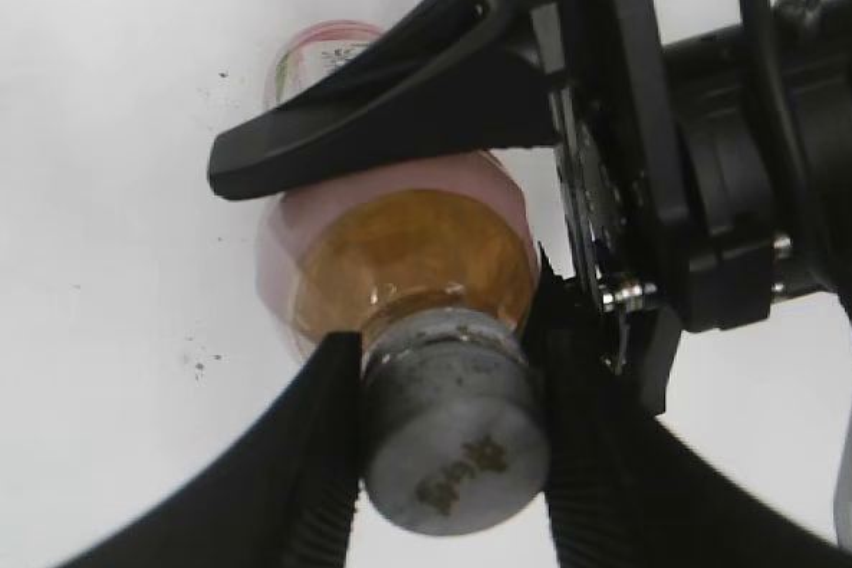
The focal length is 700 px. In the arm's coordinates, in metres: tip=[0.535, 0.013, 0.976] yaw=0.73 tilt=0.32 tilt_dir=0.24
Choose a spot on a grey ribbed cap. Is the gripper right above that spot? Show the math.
Grey ribbed cap: at (460, 447)
Spot straight below the gripper: (456, 393)
Error right in the picture ~ -0.006 m
Error up in the picture ~ 0.010 m (measured parallel to the ground, though from here the point appears below the landing spot)
Picture right, in the arm's axes = (cos(yaw), sin(yaw)) = (cos(0.73), sin(0.73)) = (0.745, 0.667)
Picture up, in the arm's axes = (-sin(yaw), cos(yaw)) = (-0.667, 0.745)
Move = error right * picture right + error up * picture up = -0.006 * (0.745, 0.667) + 0.010 * (-0.667, 0.745) = (-0.011, 0.003) m
Target = tip + move = (0.535, 0.013) + (-0.011, 0.003) = (0.524, 0.016) m
Length of the move = sqrt((-0.011)**2 + 0.003**2) = 0.011 m
Lined up (within 0.02 m)? 0.011 < 0.02, so yes
